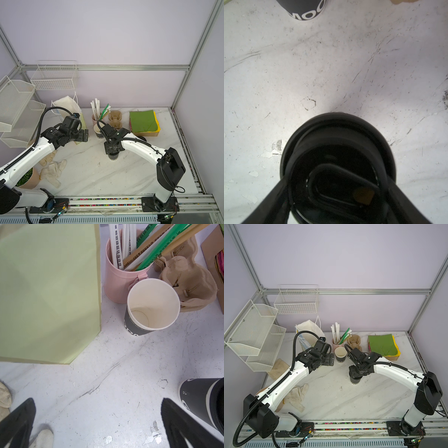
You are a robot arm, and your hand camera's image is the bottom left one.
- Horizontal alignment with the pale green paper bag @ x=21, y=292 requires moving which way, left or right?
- Left.
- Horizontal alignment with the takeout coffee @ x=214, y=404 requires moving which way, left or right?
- Right.
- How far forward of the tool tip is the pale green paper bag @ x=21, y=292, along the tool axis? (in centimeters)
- Around 1.5 cm.
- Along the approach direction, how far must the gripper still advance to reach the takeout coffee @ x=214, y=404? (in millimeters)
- Around 54 mm.
